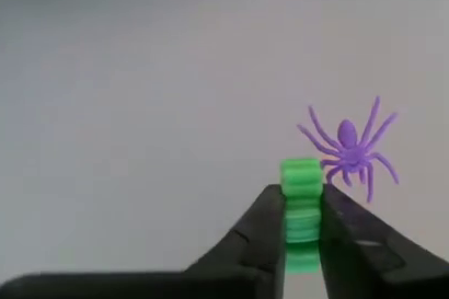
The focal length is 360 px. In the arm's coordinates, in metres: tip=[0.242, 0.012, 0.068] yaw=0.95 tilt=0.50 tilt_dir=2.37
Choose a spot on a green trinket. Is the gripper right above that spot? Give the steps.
Green trinket: pixel (301, 203)
Where the gripper would land: (302, 205)
Error right in the picture: about -0.002 m
Error up in the picture: about 0.001 m
Picture right, in the arm's axes = (cos(yaw), sin(yaw)) = (cos(0.95), sin(0.95)) = (0.582, 0.813)
Picture up, in the arm's axes = (-sin(yaw), cos(yaw)) = (-0.813, 0.582)
Move = error right * picture right + error up * picture up = -0.002 * (0.582, 0.813) + 0.001 * (-0.813, 0.582) = (-0.002, -0.001) m
New position = tip + move = (0.242, 0.012) + (-0.002, -0.001) = (0.240, 0.011) m
Length of the move = sqrt((-0.002)^2 + (-0.001)^2) = 0.002 m
Lined up (within 0.02 m)? 0.002 < 0.02, so yes
